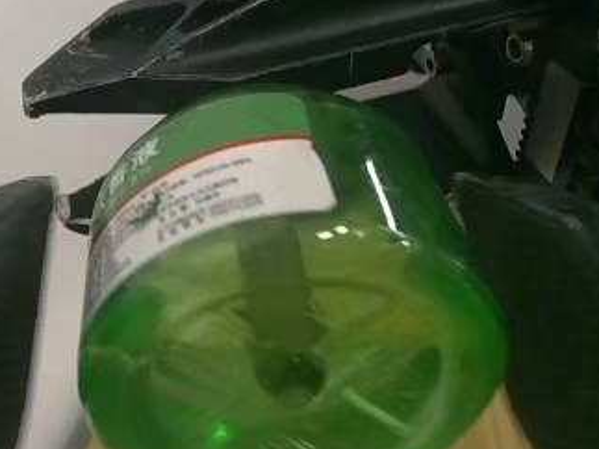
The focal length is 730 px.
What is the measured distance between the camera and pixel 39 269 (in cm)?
7.6

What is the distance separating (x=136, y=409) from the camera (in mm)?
84

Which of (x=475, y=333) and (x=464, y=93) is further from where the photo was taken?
(x=464, y=93)

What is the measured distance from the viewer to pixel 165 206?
80 mm

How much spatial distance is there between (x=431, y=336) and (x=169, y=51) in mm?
47

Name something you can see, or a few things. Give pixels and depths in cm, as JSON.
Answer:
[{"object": "green translucent bottle", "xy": [292, 288], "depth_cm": 7.8}]

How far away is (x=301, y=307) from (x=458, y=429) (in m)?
0.03

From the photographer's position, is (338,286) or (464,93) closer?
(338,286)

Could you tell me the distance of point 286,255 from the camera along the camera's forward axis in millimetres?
76

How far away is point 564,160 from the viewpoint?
0.11 metres

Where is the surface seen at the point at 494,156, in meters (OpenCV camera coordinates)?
(0.030, -0.011, 0.119)

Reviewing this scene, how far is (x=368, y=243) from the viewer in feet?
0.25

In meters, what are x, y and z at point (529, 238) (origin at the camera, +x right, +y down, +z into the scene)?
(0.024, 0.001, 0.083)

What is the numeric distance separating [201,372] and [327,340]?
0.046 feet

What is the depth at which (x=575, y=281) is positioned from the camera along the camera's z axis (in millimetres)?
76

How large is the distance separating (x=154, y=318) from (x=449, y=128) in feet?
0.19

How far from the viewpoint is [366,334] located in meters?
0.08
